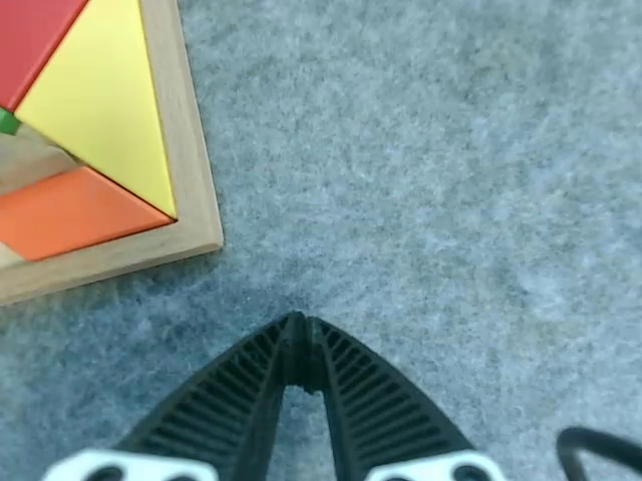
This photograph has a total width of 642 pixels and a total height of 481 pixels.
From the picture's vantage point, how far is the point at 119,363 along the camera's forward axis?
143 mm

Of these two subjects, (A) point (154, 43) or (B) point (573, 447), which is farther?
(A) point (154, 43)

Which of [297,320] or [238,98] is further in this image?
[238,98]

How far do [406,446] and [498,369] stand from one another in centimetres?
5.8

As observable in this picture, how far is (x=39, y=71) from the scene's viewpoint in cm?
15.0

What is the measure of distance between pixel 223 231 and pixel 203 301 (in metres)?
0.02

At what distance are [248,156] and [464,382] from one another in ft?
0.32

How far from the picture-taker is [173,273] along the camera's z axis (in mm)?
145

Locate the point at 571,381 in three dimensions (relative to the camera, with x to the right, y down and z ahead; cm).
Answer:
(6.6, 3.9, 12.6)

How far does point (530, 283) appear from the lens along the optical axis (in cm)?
13.1

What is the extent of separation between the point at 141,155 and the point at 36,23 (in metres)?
0.06

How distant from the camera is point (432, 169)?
139 mm

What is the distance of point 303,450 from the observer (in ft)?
0.43

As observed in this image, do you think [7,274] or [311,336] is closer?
[311,336]

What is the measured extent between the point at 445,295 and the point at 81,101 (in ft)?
0.43

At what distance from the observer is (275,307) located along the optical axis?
0.14 metres

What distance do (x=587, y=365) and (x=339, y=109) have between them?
0.10 m

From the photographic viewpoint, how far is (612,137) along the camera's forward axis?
0.13 m

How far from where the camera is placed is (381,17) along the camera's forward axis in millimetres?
149

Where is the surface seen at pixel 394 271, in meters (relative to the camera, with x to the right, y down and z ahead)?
(0.019, 0.009, 0.137)

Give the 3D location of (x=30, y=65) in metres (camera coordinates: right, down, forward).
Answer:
(-0.100, -0.058, 0.150)
